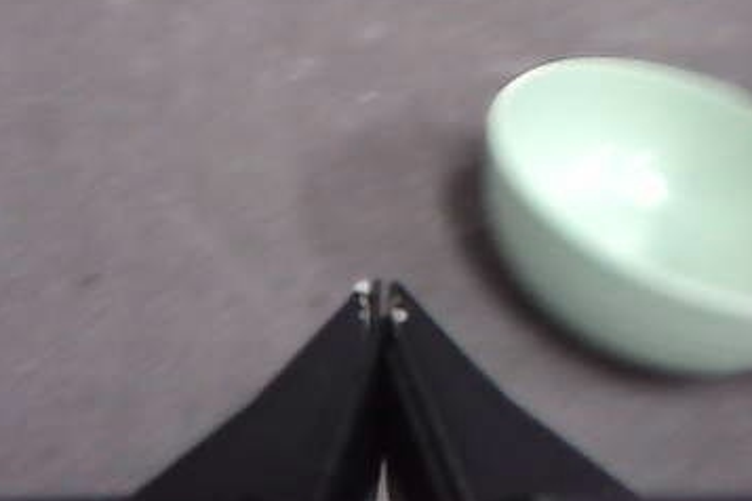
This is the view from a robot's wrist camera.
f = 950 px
Relative to my fingertips, how far to the side is the pale green bowl located at x=675, y=217, in meters? Return JSON. Use signs: + is left. Answer: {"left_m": -0.12}
how far do I still have to push forward to be even with the pale green bowl located at x=675, y=217
I need it in meters. Return JSON. Answer: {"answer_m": 0.23}
